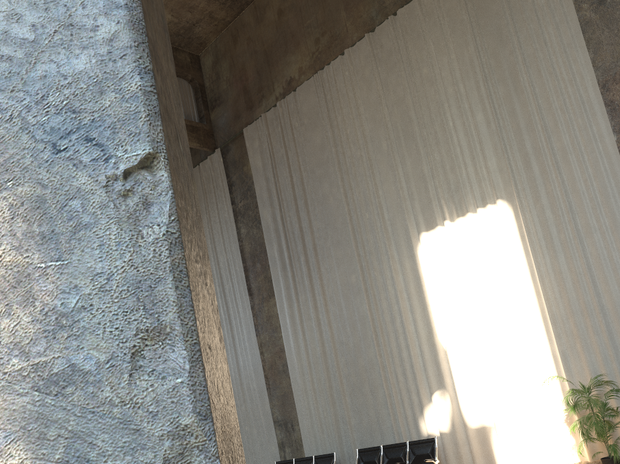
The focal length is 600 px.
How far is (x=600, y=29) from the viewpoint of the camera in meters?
9.46

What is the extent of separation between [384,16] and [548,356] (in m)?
7.30

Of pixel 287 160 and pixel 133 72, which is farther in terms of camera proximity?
pixel 287 160

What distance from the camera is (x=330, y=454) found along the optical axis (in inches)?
444

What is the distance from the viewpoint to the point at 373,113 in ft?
40.1

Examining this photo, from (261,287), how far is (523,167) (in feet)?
22.7

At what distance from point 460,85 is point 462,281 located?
3418 mm

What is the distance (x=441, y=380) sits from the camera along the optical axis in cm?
1052

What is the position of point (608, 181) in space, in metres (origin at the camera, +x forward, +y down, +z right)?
(8.93, -0.73, 4.38)

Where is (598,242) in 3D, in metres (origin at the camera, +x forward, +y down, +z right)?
(8.91, 0.16, 4.28)

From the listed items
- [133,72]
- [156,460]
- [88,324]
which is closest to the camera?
[156,460]

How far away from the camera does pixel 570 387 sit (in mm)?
8870

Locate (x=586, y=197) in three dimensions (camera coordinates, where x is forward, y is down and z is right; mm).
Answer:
(9136, -509, 4168)

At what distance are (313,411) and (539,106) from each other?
24.6 ft

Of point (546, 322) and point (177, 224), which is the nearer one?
point (177, 224)

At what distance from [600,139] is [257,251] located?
8.07 metres

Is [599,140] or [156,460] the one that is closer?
[156,460]

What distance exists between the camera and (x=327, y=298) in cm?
1270

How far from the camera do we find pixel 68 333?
0.89m

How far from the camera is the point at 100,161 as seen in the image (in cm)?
97

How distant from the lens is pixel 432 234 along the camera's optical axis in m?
11.0

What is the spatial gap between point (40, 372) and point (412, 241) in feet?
34.9

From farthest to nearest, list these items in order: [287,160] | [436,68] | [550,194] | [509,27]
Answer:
[287,160]
[436,68]
[509,27]
[550,194]
